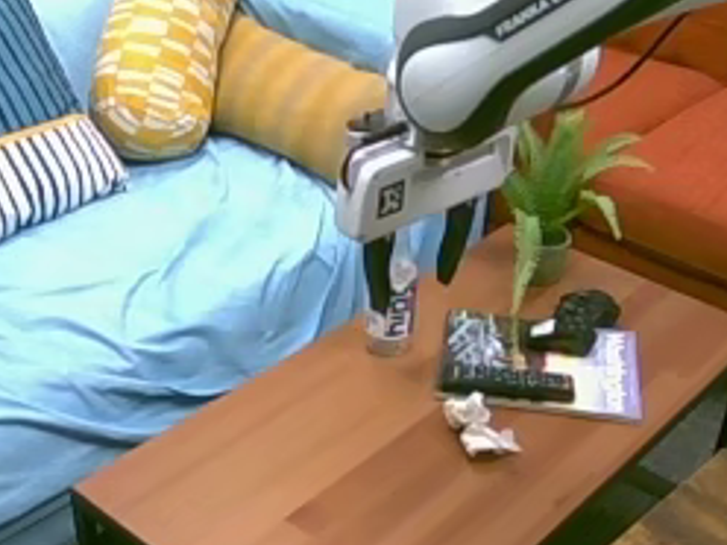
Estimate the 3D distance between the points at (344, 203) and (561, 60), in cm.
26.7
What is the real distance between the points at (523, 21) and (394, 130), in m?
0.223
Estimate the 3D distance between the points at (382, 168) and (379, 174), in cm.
0.6
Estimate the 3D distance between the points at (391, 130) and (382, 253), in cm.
11.5
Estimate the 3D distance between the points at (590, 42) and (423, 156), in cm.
26.1
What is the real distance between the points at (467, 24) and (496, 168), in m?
0.288
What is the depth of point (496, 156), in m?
1.087
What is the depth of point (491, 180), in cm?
109.8
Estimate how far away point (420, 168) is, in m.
1.025
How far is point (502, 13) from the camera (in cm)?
79.8
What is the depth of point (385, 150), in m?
1.000
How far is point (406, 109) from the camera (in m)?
0.871
